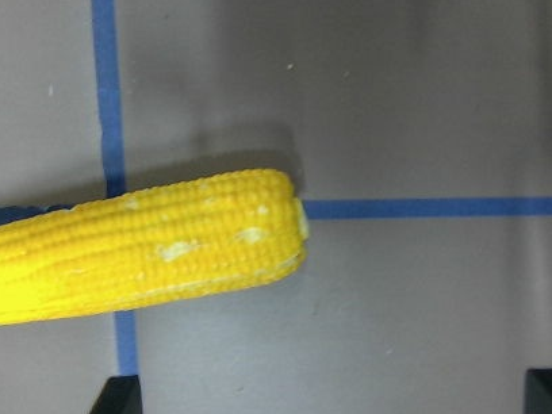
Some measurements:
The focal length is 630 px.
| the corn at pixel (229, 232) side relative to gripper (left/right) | Left |
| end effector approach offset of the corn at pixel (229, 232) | 9.8 cm |
